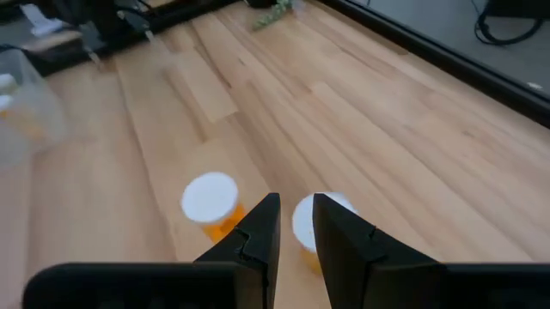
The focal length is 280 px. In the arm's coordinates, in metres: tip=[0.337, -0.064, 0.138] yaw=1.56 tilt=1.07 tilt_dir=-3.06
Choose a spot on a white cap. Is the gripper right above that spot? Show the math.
White cap: at (210, 193)
Where the gripper would land: (315, 298)
Error right in the picture ≈ -0.073 m
Error up in the picture ≈ 0.061 m
Picture right, in the arm's axes = (cos(yaw), sin(yaw)) = (cos(1.56), sin(1.56)) = (0.011, 1.000)
Picture up, in the arm's axes = (-sin(yaw), cos(yaw)) = (-1.000, 0.011)
Move = error right · picture right + error up · picture up = -0.073 · (0.011, 1.000) + 0.061 · (-1.000, 0.011) = (-0.062, -0.072) m
New position = tip + move = (0.337, -0.064) + (-0.062, -0.072) = (0.275, -0.136) m
Distance to move = √((-0.062)² + (-0.072)²) = 0.095 m
Lined up (within 0.02 m)? 0.095 ≥ 0.02, so no
